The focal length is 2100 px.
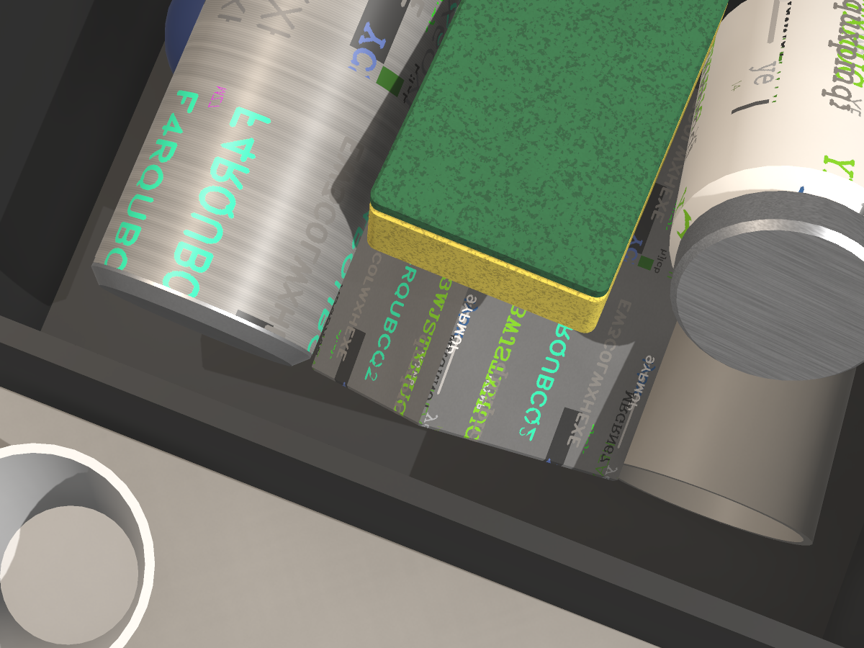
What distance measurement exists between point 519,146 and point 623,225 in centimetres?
3.5

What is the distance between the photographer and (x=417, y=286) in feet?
2.069

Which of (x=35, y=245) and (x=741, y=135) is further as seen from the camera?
(x=35, y=245)

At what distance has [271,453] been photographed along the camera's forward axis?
1.699 feet

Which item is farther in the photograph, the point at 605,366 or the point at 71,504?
the point at 71,504

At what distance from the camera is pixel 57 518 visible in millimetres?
715

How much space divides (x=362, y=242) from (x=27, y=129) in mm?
111

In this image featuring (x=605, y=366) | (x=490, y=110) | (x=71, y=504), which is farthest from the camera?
(x=71, y=504)

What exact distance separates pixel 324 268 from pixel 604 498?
189mm

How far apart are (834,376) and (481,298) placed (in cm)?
12.6

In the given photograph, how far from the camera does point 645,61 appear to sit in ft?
1.864

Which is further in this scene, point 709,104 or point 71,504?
point 71,504

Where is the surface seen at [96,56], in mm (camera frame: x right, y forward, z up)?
(-105, 659, 84)

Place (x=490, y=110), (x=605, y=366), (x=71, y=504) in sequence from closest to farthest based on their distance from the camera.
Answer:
(x=490, y=110)
(x=605, y=366)
(x=71, y=504)

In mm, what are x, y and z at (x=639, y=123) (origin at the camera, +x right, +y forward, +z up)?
(55, 561, 54)

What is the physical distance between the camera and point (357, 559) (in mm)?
718

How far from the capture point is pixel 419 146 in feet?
1.819

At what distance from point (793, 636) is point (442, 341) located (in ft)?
0.522

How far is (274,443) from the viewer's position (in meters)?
0.503

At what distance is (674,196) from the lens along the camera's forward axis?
0.645m

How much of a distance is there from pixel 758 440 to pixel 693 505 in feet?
0.234

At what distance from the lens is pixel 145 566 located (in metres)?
0.642

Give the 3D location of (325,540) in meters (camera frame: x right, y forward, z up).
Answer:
(-0.037, 0.719, -0.074)
